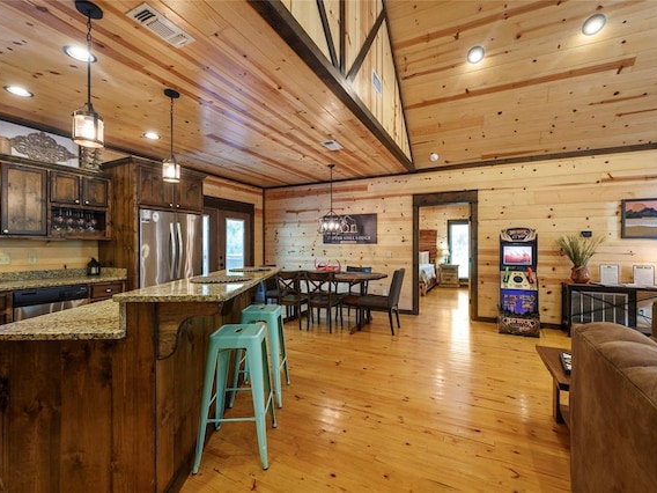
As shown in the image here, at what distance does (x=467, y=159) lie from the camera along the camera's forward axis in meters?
4.98

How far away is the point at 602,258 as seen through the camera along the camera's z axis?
4337mm

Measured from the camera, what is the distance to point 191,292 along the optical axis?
1505 mm

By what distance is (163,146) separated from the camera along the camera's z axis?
4.19 metres

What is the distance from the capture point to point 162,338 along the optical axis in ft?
4.86

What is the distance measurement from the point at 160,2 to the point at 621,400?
2735 mm

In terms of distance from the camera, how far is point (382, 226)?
230 inches

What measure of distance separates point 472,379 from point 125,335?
9.60ft

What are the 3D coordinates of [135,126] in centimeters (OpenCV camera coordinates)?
(-219, -137, 347)

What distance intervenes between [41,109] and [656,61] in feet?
21.1

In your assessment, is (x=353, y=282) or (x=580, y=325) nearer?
(x=580, y=325)

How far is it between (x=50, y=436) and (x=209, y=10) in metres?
2.35

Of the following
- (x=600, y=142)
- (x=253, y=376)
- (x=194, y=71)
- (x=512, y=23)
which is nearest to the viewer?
(x=253, y=376)

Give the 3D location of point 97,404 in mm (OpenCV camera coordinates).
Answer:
(-1111, 762, 1472)

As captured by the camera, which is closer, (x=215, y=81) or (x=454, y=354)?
(x=215, y=81)

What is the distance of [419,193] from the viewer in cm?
549

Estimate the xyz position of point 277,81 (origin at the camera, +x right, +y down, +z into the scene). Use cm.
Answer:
(-41, -134, 244)

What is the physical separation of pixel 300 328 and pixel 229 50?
3710 millimetres

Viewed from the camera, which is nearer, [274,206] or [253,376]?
[253,376]

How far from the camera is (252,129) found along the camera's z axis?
136 inches

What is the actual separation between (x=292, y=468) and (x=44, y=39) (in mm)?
3174

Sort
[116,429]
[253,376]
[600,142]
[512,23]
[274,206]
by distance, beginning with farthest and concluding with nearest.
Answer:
[274,206], [600,142], [512,23], [253,376], [116,429]

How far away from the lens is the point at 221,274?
2.54 meters
